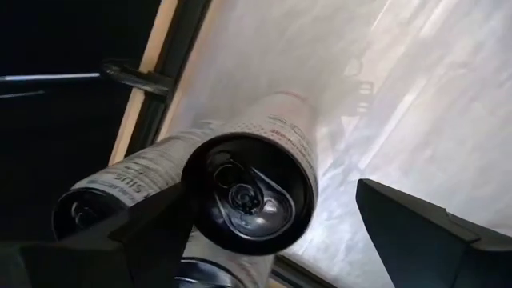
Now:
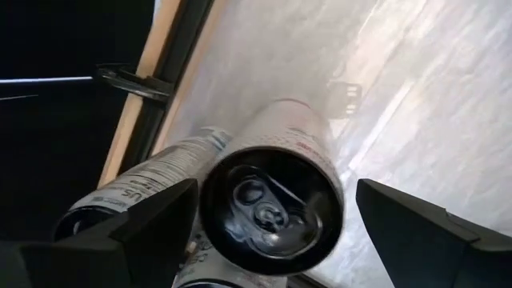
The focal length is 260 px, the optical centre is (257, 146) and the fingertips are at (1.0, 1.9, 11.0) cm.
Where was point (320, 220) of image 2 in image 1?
[293, 204]
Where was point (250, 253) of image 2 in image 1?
[230, 233]
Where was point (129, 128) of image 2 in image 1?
[132, 121]
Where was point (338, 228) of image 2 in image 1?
[309, 212]
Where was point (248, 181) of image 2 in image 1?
[226, 165]
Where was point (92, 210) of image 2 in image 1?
[86, 191]
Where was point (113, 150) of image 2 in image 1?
[118, 142]
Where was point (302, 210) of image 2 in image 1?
[276, 195]
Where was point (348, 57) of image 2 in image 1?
[359, 54]
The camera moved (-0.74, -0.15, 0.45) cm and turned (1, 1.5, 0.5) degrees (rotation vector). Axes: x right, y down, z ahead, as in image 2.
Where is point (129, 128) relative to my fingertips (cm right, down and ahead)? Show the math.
Same point in image 1: (132, 121)
Lens distortion: small
Without the rotation = (132, 121) rotated by (-1, -1.5, -0.5) degrees = (124, 126)
Shift in x = 124 - 129 = -5 px, too small to triangulate
Depth ~ 24.9 cm
Right of the camera = (x - centre x) * depth / focal length = (129 - 257) * 24.9 / 260 = -12.3 cm
Down from the camera = (y - centre y) * depth / focal length = (128 - 146) * 24.9 / 260 = -1.7 cm
Offset = (right, down, depth) - fingertips = (-12.3, -1.7, 24.9) - (1.0, 1.9, 11.0) = (-13.3, -3.6, 13.9) cm
Is that point where the fingertips would close? no
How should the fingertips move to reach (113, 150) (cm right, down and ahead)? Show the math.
Same point in image 1: (118, 142)
Lens distortion: small
Without the rotation = (118, 142) rotated by (-1, -1.5, -0.5) degrees = (109, 148)
Shift in x = 109 - 113 = -4 px, too small to triangulate
Depth ~ 26.5 cm
Right of the camera ~ -14.9 cm
Down from the camera ~ 0.5 cm
Offset = (right, down, depth) - fingertips = (-14.9, 0.5, 26.5) - (1.0, 1.9, 11.0) = (-15.9, -1.4, 15.5) cm
Is that point where the fingertips would close? no
